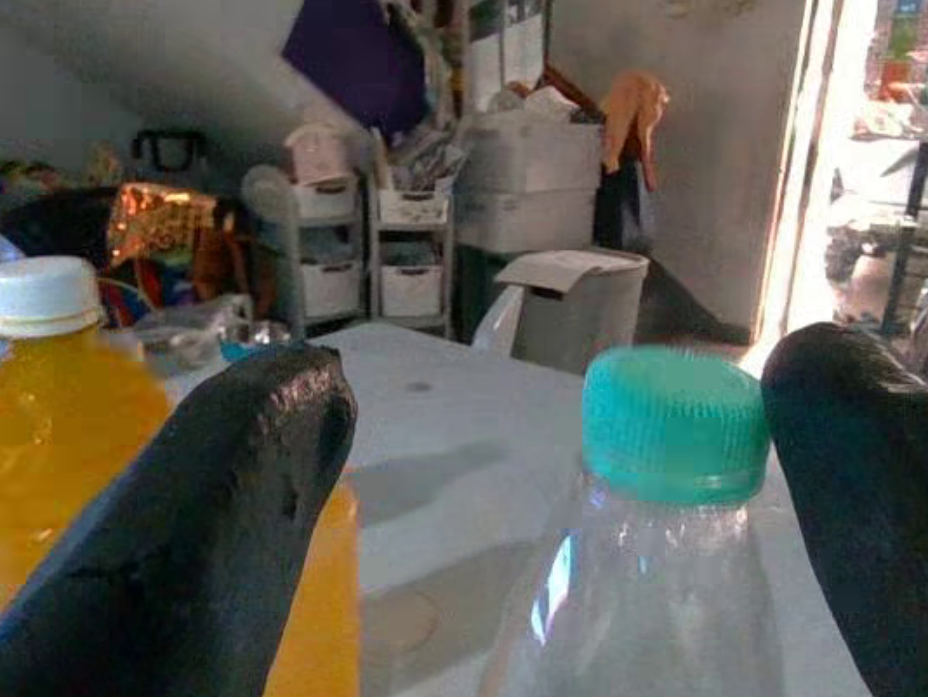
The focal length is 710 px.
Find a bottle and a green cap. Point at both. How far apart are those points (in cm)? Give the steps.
Bottle: at (635, 645), depth ≈ 10.8 cm
Green cap: at (675, 419), depth ≈ 10.4 cm
Gap in the image plane ≈ 3.6 cm
Depth gap = 10.8 − 10.4 = 0.4 cm
Straight-line distance = √(gap in the image plane² + depth gap²) = √(3.6² + 0.4²) = 3.6 cm
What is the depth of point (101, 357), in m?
0.221
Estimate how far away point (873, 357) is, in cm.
8.5
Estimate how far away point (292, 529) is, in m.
0.078
